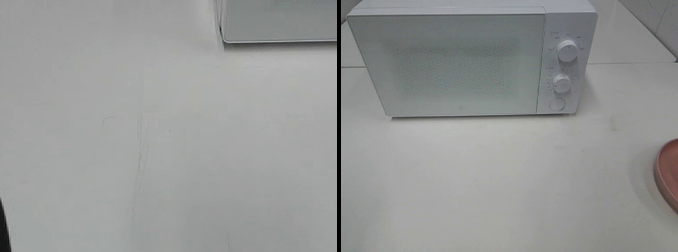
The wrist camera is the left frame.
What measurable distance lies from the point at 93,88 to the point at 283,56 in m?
0.230

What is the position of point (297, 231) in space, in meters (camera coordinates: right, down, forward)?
(0.111, 0.091, 0.378)

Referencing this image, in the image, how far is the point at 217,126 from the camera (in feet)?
1.495

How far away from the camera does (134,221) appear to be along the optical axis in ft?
1.282

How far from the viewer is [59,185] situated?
0.418 metres

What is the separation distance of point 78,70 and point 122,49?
0.061 meters

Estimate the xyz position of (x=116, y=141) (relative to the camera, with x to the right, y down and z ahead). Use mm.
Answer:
(-53, 16, 448)

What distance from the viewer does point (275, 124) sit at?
17.84 inches

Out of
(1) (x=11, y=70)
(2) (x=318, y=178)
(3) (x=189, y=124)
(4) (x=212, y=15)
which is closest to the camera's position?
(2) (x=318, y=178)

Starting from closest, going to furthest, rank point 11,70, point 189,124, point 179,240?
point 179,240, point 189,124, point 11,70

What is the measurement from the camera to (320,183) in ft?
1.336

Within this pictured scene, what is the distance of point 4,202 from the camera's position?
0.409 m

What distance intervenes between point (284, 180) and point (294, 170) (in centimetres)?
1.6

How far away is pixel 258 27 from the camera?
499 millimetres

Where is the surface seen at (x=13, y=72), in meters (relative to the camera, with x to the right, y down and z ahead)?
(-0.181, -0.063, 0.519)

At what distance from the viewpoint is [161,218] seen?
15.41 inches

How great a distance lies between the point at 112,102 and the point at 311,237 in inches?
9.64

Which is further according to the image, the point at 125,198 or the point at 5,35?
the point at 5,35

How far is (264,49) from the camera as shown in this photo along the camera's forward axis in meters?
0.528

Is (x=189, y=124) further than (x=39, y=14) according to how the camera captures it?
No

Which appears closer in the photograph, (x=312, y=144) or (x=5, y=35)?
(x=312, y=144)

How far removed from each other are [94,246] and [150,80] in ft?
0.665

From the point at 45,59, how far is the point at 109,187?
204mm
